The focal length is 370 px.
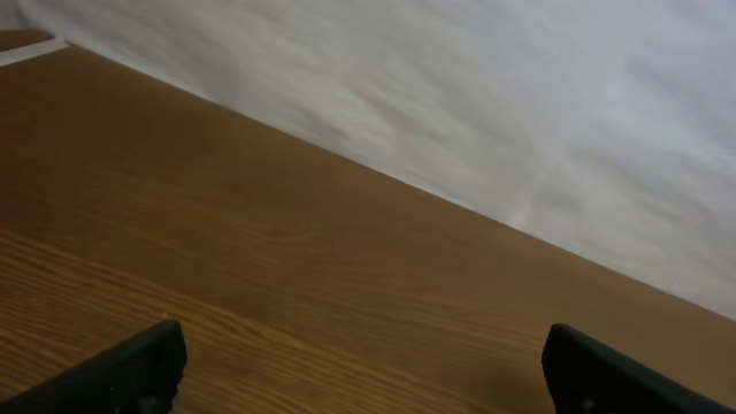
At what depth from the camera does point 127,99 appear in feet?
1.709

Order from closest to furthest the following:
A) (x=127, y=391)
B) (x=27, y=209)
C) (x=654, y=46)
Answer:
(x=127, y=391)
(x=27, y=209)
(x=654, y=46)

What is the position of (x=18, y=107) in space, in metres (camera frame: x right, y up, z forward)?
(-0.382, 0.113, 0.414)

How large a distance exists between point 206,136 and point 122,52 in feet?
0.797

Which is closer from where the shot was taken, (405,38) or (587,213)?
(405,38)

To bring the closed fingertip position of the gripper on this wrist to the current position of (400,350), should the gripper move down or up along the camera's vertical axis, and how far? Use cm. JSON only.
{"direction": "down", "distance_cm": 9.1}

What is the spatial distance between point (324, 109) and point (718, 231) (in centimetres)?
69.6

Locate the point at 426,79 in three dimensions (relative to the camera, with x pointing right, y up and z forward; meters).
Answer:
(0.101, 0.195, 0.565)

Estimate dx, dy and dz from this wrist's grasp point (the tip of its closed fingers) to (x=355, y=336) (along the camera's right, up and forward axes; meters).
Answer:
(-0.003, -0.077, 0.231)

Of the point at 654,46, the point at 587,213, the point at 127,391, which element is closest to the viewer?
the point at 127,391

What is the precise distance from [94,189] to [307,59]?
0.347m

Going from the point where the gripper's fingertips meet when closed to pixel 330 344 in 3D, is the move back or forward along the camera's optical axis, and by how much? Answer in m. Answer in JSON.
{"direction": "forward", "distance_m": 0.213}

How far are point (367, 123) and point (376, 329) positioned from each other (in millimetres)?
365

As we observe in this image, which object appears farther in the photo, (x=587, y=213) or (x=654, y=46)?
(x=587, y=213)

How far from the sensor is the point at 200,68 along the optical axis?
1.959 ft

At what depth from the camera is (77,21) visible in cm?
58.4

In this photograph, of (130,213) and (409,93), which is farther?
(409,93)

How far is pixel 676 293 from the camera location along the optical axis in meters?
0.698

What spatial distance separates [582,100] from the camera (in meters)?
0.555

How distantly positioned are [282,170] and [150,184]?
17.4 cm

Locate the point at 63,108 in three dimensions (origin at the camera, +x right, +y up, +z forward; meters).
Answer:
(-0.356, 0.120, 0.445)

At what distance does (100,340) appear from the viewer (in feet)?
0.799

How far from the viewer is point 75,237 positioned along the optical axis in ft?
0.992

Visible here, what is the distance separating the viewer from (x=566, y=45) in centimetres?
52.4

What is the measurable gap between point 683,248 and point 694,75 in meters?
0.305

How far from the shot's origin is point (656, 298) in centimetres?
65.0

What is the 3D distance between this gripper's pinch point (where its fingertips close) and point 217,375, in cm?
20.1
